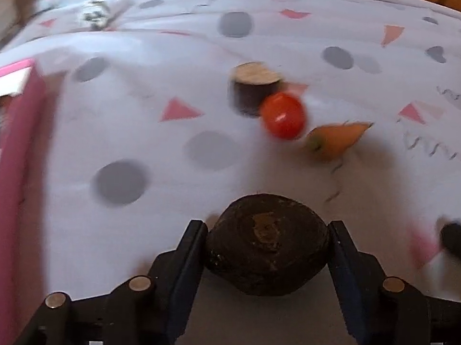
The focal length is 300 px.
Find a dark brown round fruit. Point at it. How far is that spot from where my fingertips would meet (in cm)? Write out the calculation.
Where the fingertips would meet: pixel (264, 225), depth ≈ 13.1 cm
Dark brown round fruit: pixel (268, 244), depth ≈ 10.1 cm
Ahead = object depth - fingertip depth = 10.1 - 13.1 = -3.0 cm
Right of the fingertips ≈ 0.2 cm
Down from the fingertips ≈ -0.1 cm
Total distance = sqrt(ahead^2 + right^2 + down^2) = sqrt((-3.0)^2 + 0.2^2 + (-0.1)^2) = 3.0 cm
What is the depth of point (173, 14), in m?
0.28
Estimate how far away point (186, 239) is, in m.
0.10
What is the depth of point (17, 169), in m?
0.12
